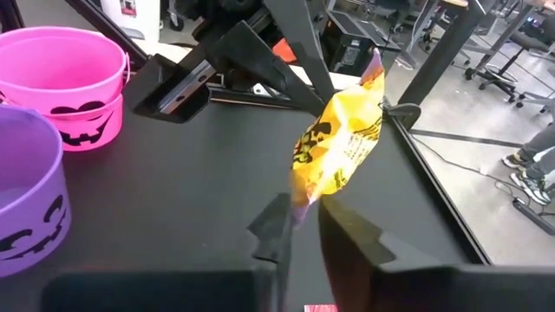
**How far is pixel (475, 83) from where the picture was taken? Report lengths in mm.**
Approx. 3506mm.

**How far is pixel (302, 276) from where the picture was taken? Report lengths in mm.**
Approx. 357mm.

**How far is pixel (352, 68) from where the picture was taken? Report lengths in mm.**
Approx. 2133mm.

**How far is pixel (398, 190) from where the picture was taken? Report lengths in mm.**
Approx. 516mm.

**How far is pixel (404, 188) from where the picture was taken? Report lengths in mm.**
Approx. 522mm.

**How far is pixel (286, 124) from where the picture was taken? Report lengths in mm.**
Approx. 561mm.

